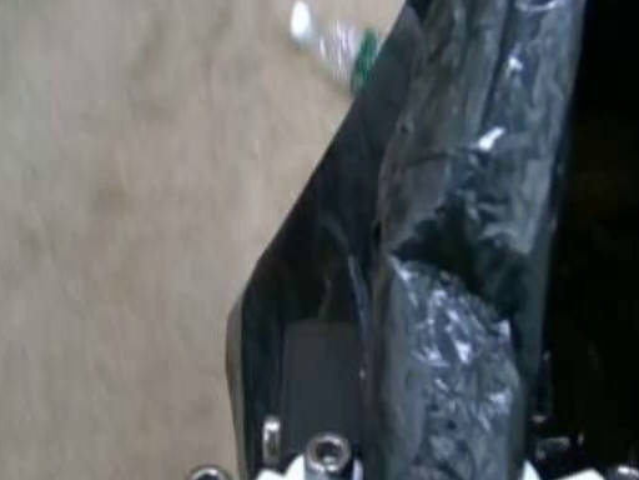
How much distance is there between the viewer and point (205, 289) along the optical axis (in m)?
0.621

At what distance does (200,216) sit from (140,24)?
22.0 cm

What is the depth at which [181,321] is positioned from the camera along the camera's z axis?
60.0 cm

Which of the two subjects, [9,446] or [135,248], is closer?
[9,446]

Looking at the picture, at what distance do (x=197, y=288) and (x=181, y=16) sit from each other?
0.955 ft

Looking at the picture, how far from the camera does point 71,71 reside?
0.698 metres

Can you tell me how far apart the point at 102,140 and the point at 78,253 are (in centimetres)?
11.1

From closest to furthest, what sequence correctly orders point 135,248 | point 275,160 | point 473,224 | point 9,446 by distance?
point 473,224 → point 9,446 → point 135,248 → point 275,160

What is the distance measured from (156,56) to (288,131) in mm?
170

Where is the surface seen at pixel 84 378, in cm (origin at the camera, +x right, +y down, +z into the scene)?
(-21.7, 9.6, 55.4)

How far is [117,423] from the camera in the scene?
21.38 inches

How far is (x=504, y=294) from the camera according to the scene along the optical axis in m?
0.094

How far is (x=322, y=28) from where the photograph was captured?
78.1 cm

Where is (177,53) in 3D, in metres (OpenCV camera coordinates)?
(-0.170, -0.167, 0.746)

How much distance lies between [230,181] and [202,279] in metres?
0.101

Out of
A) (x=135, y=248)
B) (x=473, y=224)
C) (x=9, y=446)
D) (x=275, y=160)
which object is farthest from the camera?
(x=275, y=160)

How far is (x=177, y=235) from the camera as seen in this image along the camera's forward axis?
64.0cm

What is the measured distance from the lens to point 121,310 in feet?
1.935

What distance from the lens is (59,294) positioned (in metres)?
0.582

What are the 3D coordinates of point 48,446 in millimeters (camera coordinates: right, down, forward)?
(-238, 136, 520)

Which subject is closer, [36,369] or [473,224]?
[473,224]

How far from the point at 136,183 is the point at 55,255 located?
0.338 ft
